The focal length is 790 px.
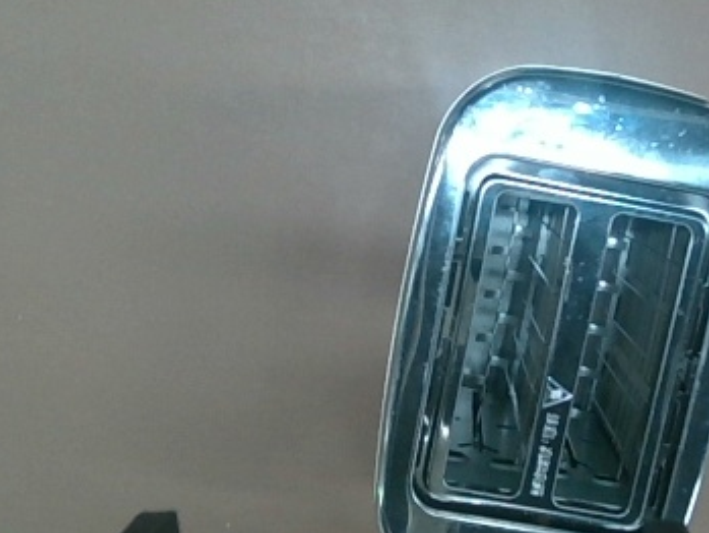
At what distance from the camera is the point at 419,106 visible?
0.514 meters

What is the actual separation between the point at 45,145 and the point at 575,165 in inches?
14.63

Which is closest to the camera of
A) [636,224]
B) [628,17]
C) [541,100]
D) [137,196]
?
[541,100]

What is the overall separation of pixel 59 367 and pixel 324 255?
0.652ft

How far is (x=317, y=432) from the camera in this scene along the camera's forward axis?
1.832ft

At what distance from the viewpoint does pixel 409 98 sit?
0.514 meters

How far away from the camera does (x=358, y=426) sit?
1.817 ft

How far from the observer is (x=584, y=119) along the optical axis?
328 mm

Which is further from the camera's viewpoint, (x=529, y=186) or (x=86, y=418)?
(x=86, y=418)

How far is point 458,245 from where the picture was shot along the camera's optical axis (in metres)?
0.346

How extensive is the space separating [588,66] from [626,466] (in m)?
0.260

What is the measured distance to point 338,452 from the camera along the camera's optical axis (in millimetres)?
559

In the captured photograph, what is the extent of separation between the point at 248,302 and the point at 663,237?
0.292 metres

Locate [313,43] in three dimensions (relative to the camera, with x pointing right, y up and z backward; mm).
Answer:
(-25, 145, -517)

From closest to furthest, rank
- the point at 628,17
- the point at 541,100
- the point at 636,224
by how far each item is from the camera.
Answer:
the point at 541,100
the point at 636,224
the point at 628,17

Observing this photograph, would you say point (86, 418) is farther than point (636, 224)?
Yes

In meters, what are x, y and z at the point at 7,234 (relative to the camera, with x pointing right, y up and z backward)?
(-0.230, 0.022, -0.563)

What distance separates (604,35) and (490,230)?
0.212 meters

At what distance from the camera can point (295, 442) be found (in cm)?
56.2

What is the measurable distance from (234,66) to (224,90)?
0.017 m

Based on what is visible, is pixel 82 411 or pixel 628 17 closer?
pixel 628 17

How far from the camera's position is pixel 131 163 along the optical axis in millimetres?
545

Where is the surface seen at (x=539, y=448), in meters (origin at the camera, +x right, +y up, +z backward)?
(0.086, -0.084, -0.357)
